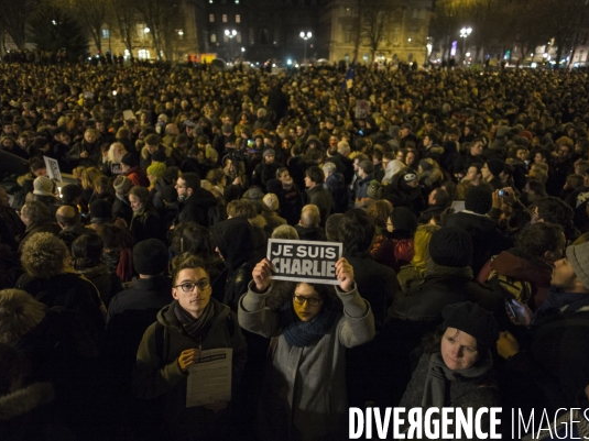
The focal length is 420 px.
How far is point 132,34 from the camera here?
230ft

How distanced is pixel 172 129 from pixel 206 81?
45.7 ft

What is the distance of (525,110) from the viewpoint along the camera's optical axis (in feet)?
44.1

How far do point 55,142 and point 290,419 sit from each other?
30.3ft

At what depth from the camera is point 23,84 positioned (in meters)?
18.4

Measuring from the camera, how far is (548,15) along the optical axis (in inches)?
1810

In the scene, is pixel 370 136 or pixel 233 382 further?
pixel 370 136

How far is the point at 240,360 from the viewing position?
9.21 feet

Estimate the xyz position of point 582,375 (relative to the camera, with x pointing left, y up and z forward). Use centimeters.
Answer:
(-154, -83, 222)

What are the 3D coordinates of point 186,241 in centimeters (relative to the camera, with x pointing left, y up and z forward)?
(92, -18, 363)

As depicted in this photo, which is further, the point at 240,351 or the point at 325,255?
the point at 240,351

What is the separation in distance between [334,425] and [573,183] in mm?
5107

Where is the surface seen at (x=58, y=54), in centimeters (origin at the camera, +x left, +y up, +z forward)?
(1882, 1329, 3433)

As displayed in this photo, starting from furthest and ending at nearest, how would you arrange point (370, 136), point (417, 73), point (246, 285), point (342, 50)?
point (342, 50), point (417, 73), point (370, 136), point (246, 285)

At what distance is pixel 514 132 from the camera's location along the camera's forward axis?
9.63 metres

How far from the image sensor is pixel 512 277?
3184mm

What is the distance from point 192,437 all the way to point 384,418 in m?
1.30

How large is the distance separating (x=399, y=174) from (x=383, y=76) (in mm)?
20509

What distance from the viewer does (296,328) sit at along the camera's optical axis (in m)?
2.54

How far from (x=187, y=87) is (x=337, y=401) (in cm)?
1746

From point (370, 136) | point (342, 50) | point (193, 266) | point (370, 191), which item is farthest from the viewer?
point (342, 50)

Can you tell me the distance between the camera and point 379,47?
71.4 metres

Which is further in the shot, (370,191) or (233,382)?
(370,191)
